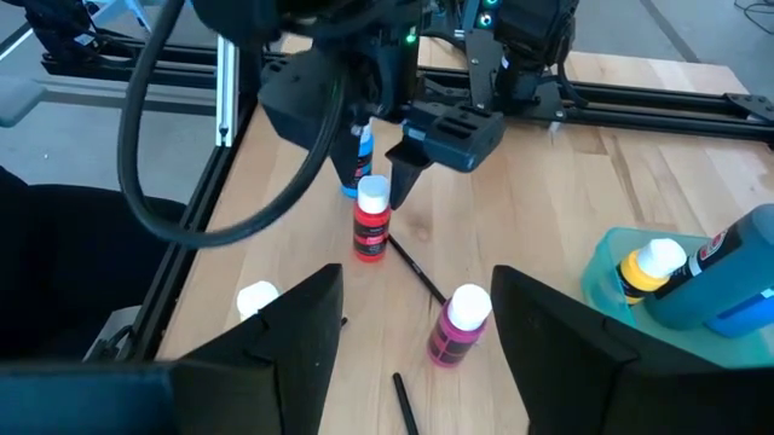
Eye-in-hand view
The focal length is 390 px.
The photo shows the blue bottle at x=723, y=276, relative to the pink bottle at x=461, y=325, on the right.
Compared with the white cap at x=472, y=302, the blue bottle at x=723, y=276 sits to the right in the photo.
